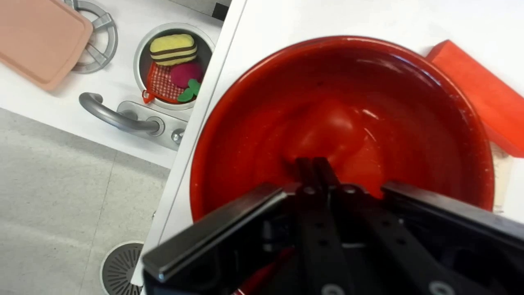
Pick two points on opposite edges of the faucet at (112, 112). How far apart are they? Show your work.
Actual size ≈ 13.5 cm
Endpoints: (79, 97), (155, 133)
Size in the image = √((155 − 79)² + (133 − 97)²) = 84 px
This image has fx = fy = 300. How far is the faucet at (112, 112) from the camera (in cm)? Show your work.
Distance from the camera = focal length × actual size / size in the image = 300 × 13.5 / 84 = 48.2 cm
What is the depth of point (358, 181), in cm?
19.2
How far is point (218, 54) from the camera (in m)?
0.203
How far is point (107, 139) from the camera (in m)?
0.596
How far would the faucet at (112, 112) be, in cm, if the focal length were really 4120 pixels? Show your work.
Distance from the camera = focal length × actual size / size in the image = 4120 × 13.5 / 84 = 662.1 cm
